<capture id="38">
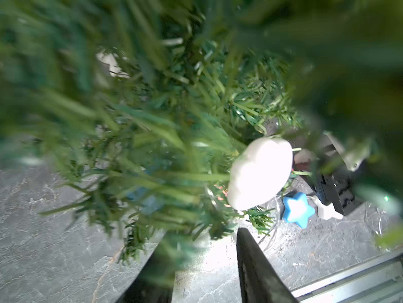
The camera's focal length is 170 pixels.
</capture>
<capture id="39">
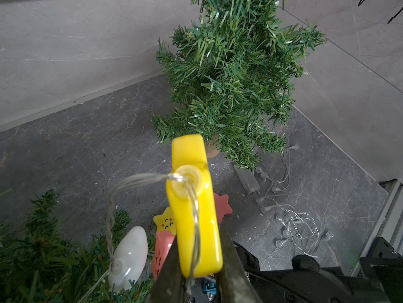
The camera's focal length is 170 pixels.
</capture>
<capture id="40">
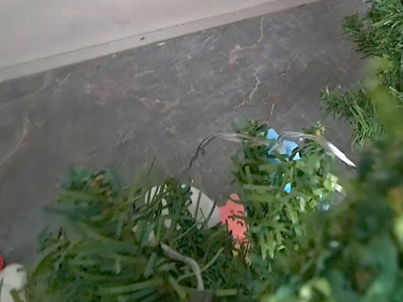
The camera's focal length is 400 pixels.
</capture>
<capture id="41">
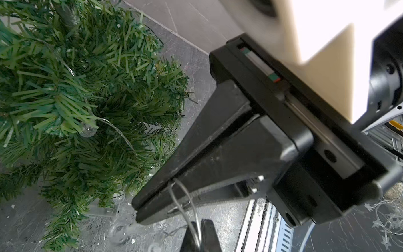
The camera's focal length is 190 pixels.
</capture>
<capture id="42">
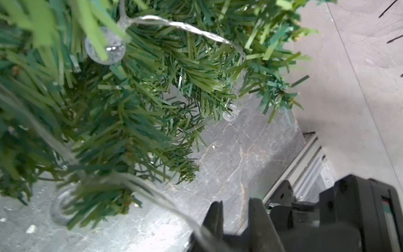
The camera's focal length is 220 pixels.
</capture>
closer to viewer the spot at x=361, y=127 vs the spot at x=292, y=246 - the spot at x=292, y=246
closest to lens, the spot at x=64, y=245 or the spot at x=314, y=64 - the spot at x=64, y=245
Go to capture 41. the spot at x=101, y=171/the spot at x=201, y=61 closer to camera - the spot at x=101, y=171
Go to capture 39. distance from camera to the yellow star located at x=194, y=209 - 6.5 centimeters
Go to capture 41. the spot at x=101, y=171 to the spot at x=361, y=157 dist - 21.2 centimeters
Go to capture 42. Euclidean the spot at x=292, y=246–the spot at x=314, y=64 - 59.3 centimeters
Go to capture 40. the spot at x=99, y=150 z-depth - 50.9 centimeters
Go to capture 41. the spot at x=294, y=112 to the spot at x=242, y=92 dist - 2.4 centimeters
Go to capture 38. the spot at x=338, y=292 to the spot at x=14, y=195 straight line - 56.4 centimeters
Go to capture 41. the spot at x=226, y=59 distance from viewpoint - 9.7 centimeters
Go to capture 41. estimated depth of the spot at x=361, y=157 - 7.4 centimeters
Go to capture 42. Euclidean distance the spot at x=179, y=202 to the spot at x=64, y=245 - 14.8 centimeters
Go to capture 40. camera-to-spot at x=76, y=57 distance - 57.1 centimeters
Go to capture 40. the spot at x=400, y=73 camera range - 33.4 centimeters
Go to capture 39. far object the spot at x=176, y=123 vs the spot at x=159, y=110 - the spot at x=159, y=110
